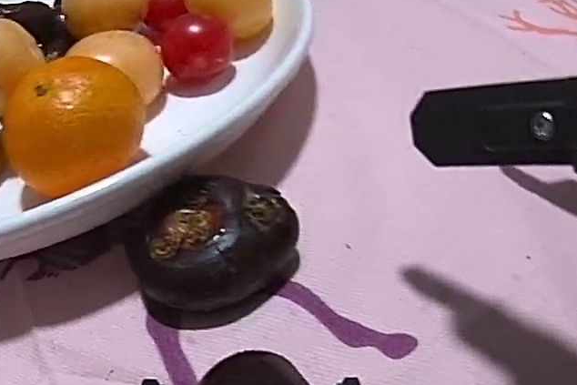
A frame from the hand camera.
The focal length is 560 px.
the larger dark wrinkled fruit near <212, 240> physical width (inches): 2
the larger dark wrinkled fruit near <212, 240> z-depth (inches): 6
